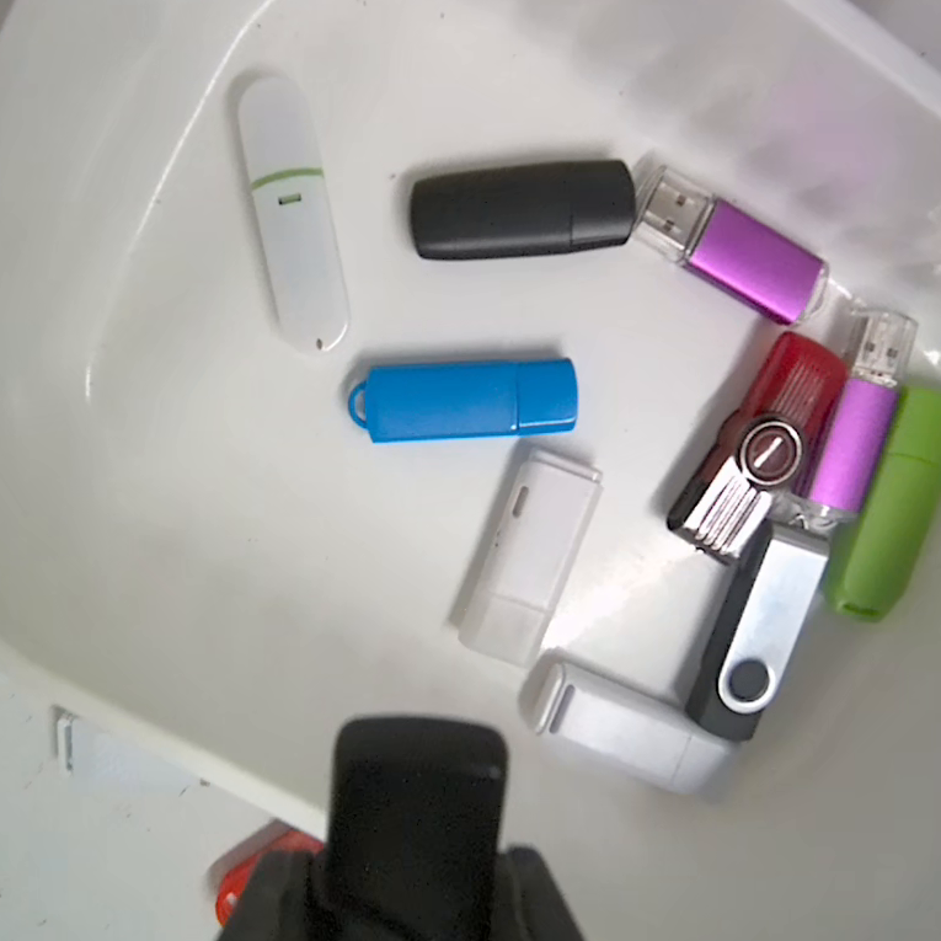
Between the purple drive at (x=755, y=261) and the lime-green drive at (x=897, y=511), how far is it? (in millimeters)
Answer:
72 millimeters
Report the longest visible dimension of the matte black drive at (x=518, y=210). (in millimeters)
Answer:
54 millimeters
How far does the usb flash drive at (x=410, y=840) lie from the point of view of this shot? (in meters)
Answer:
0.083 meters
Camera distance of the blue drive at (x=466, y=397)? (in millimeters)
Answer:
198 millimeters
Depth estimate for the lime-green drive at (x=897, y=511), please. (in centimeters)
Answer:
21.2 centimeters
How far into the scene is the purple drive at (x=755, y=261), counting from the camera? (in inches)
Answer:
7.9 inches
